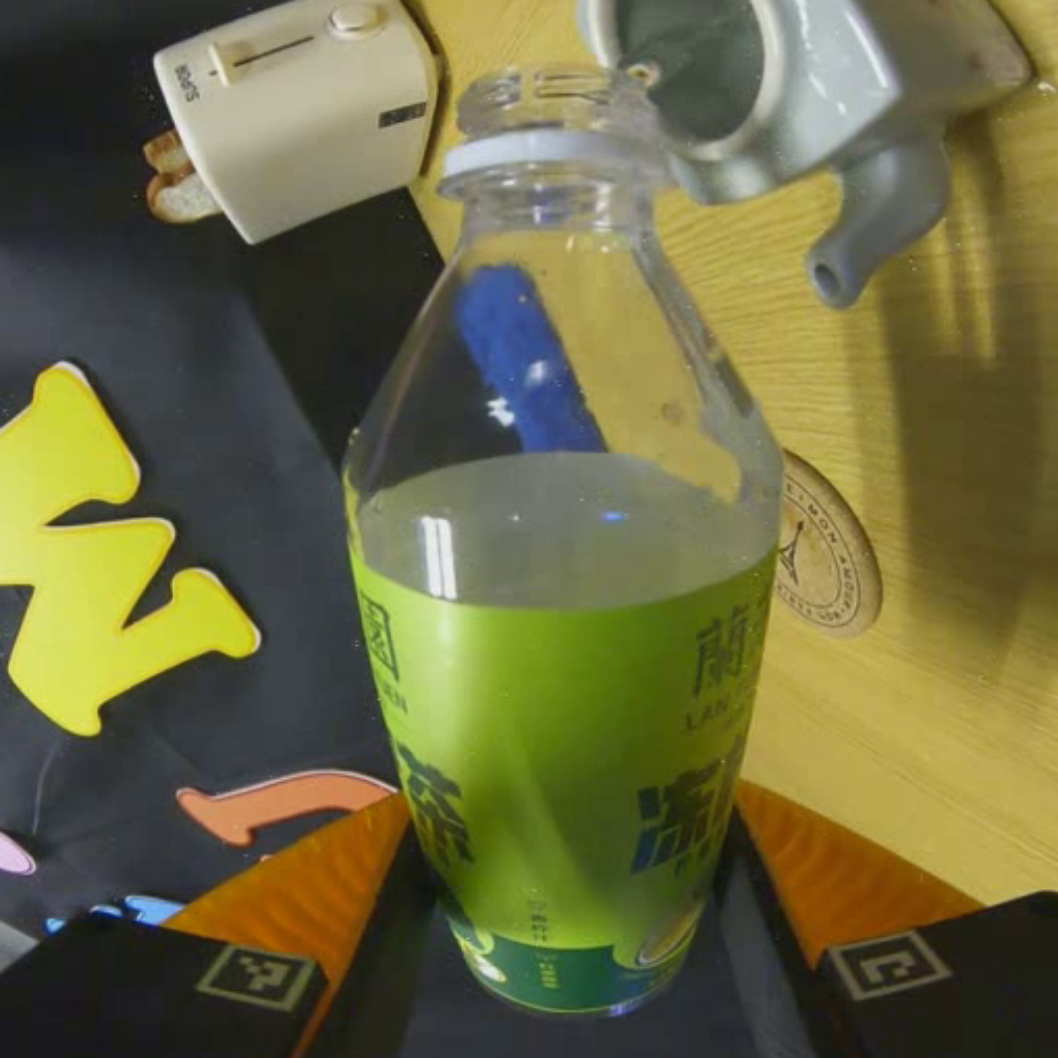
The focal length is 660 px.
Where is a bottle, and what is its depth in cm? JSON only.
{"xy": [568, 464], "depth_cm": 7.2}
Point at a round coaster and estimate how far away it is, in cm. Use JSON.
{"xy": [826, 562], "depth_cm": 30.4}
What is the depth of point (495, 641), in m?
0.072
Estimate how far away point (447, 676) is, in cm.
7.6
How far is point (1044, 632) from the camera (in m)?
0.187
